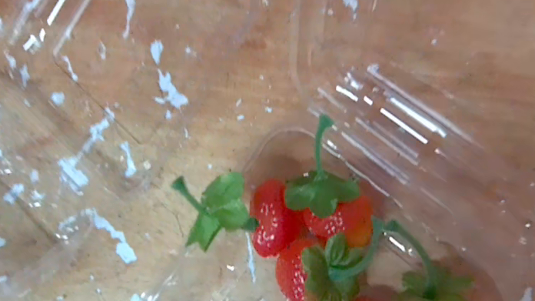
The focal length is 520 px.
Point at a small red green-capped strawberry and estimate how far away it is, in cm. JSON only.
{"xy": [280, 222], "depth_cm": 18.9}
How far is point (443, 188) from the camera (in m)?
0.199
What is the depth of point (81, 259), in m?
0.219
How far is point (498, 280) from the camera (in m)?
0.189
